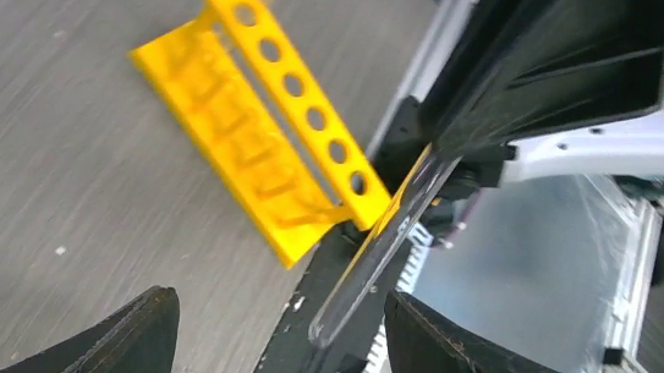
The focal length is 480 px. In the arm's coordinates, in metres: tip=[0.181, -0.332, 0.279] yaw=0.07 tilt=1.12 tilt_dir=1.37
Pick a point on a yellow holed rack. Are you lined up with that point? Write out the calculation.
Yellow holed rack: pixel (187, 65)
Going straight down, the gripper lands at: (118, 311)
Error right in the image ≈ 0.041 m
Error up in the image ≈ 0.211 m
Image right, in the arm's axes = (cos(yaw), sin(yaw)) = (cos(0.07), sin(0.07)) = (0.998, 0.070)
Image up, in the arm's axes = (-sin(yaw), cos(yaw)) = (-0.070, 0.998)
Move = error right · image right + error up · image up = 0.041 · (0.998, 0.070) + 0.211 · (-0.070, 0.998) = (0.026, 0.213) m
Target = tip + move = (0.181, -0.332) + (0.026, 0.213) = (0.207, -0.119) m
Distance to move = √(0.026² + 0.213²) = 0.215 m
Lined up (within 0.02 m)? 0.215 ≥ 0.02, so no
